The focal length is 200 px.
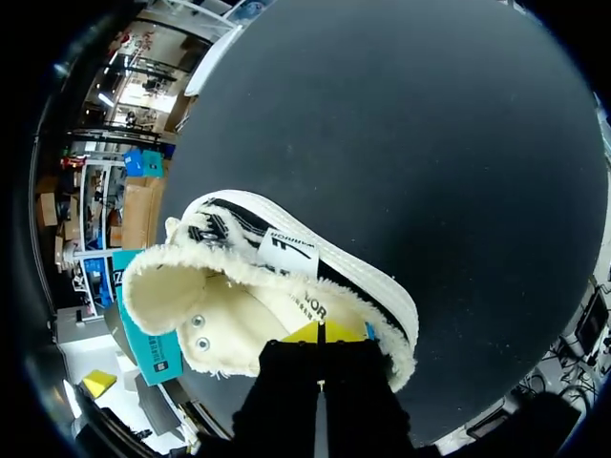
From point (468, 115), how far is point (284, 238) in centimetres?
16.3

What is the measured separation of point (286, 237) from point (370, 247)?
60 millimetres

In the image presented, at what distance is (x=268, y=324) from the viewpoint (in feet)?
0.407

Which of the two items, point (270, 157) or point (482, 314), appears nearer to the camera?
point (482, 314)

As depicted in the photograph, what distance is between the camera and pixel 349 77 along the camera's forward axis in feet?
0.457

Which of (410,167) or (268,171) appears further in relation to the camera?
(268,171)

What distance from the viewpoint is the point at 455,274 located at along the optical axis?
110 mm

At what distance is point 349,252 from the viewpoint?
0.150 metres

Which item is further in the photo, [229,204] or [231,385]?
[231,385]

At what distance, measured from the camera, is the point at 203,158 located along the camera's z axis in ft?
0.867

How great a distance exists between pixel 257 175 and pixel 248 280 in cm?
14.7

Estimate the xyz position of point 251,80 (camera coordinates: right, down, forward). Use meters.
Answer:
(-0.098, -0.239, 0.210)

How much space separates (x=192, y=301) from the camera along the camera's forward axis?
0.112 meters

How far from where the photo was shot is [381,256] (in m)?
0.137

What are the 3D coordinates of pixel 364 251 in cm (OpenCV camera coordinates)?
(3.3, 0.6, 14.4)

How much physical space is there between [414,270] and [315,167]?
11.4cm

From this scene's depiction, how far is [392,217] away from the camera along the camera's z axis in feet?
0.433
